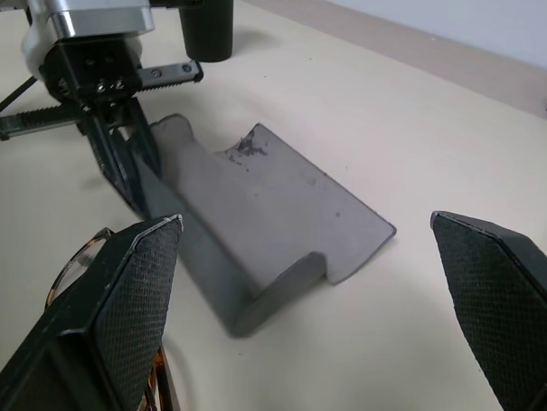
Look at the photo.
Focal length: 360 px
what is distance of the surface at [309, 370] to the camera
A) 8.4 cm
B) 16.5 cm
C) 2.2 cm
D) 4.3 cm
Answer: B
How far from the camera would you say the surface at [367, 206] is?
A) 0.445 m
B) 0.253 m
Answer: B
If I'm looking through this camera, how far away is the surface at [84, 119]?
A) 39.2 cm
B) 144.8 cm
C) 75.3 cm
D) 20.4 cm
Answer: D
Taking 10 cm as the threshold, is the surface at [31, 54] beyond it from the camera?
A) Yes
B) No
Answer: A
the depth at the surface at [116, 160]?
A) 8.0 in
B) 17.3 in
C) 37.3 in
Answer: A
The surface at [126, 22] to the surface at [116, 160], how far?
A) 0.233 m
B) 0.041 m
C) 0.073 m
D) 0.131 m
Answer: C
